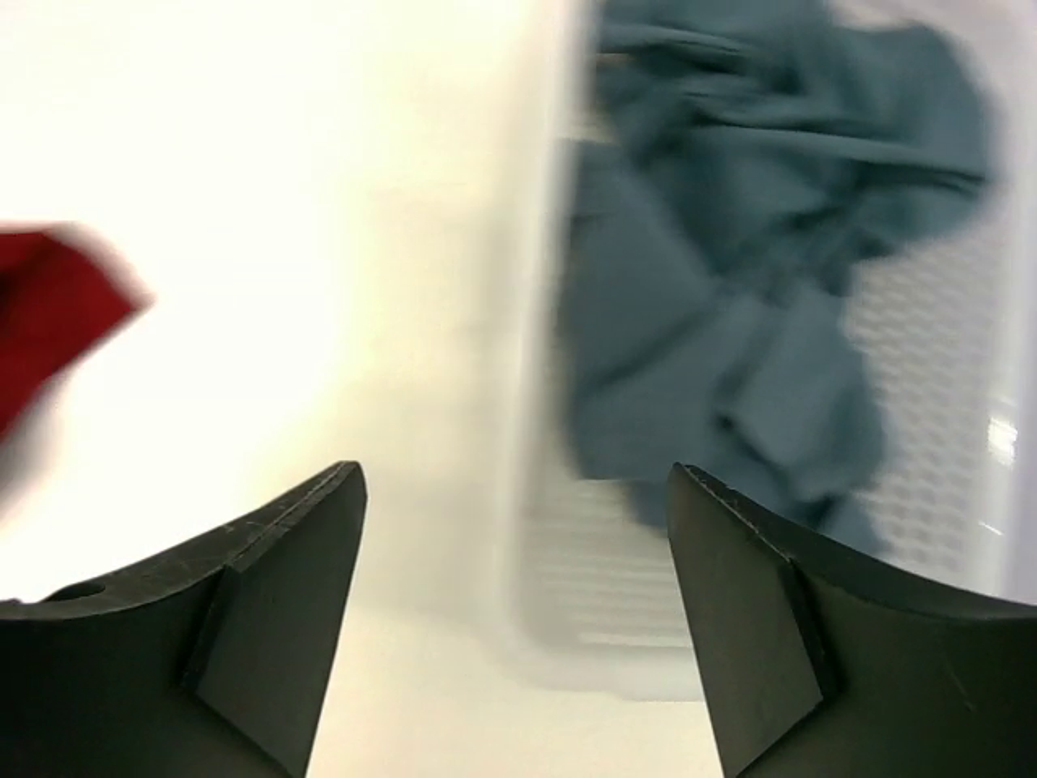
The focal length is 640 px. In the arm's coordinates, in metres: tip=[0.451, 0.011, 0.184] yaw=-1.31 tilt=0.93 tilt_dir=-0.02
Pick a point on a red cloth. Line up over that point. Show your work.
Red cloth: pixel (59, 300)
Where the gripper would land: (395, 436)
Offset right in the picture ≈ -0.145 m
Offset up in the picture ≈ 0.062 m
Picture right, in the arm's axes = (cos(yaw), sin(yaw)) = (cos(-1.31), sin(-1.31)) = (0.258, -0.966)
Picture up, in the arm's axes = (-sin(yaw), cos(yaw)) = (0.966, 0.258)
Move = offset right × picture right + offset up × picture up = -0.145 × (0.258, -0.966) + 0.062 × (0.966, 0.258) = (0.022, 0.156) m
Goal = tip + move = (0.451, 0.011) + (0.022, 0.156) = (0.473, 0.167) m
Length of the move = √(0.022² + 0.156²) = 0.158 m
Lined up before moving (within 0.02 m)? 0.158 ≥ 0.02, so no
